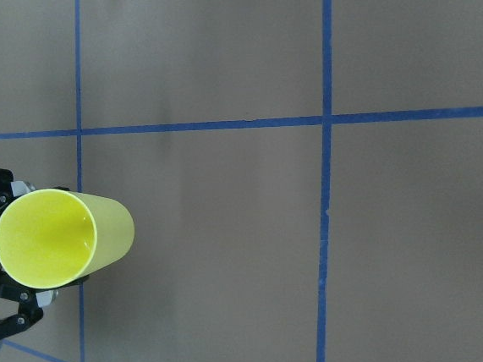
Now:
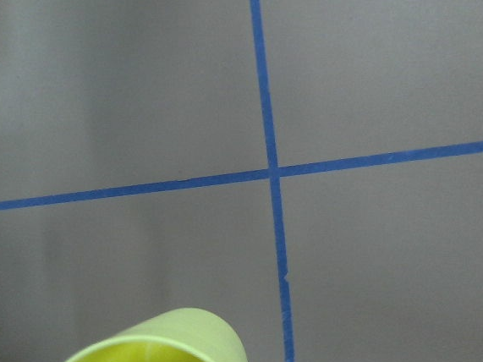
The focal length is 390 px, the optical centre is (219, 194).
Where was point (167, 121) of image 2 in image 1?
[242, 68]
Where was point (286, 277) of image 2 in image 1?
[327, 211]
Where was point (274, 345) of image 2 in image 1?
[309, 266]
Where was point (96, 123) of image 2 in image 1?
[185, 67]
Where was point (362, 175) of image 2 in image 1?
[408, 127]
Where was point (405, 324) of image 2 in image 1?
[426, 264]
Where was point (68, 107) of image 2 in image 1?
[164, 53]
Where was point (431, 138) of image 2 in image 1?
[482, 96]
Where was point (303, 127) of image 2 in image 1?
[359, 79]
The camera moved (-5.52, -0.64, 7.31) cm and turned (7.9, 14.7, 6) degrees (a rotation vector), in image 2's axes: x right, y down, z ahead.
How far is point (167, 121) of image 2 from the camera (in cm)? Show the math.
In image 1: (242, 68)
Lens distortion: small
Corrected for the turn = (242, 68) rotated by (-7.9, -14.7, -6) degrees = (131, 127)
Disparity in x = 131 − 167 = -36 px
Pixels from centre = 131 − 219 = -88 px
Depth = (focal length × move right − pixels from centre × move ahead) / disparity = (390 × (-5.52) − (-88) × 7.31) / (-36) = (-2152.8 − (-643.28)) / (-36) = -1509.52 / (-36) = 41.9 cm
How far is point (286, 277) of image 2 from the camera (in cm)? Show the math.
In image 1: (327, 211)
Lens distortion: small
Corrected for the turn = (327, 211) rotated by (-7.9, -14.7, -6) degrees = (229, 258)
Disparity in x = 229 − 286 = -57 px
Pixels from centre = 229 − 219 = 10 px
Depth = (focal length × move right − pixels from centre × move ahead) / disparity = (390 × (-5.52) − 10 × 7.31) / (-57) = (-2152.8 − 73.1) / (-57) = -2225.9 / (-57) = 39.1 cm
